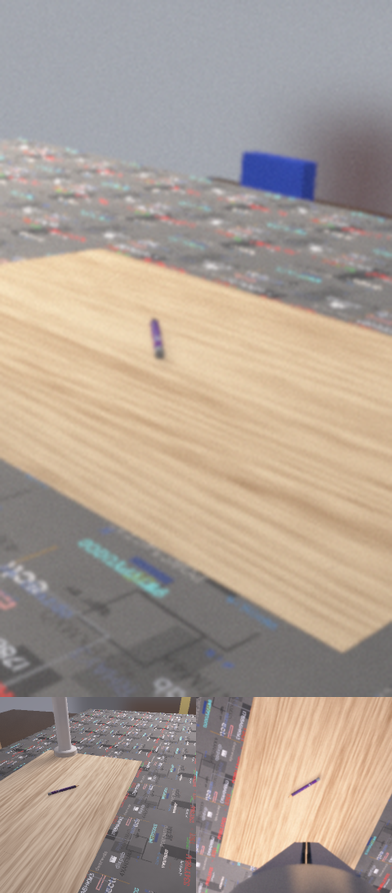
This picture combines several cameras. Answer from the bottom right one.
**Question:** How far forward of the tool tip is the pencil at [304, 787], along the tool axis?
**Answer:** 29 centimeters.

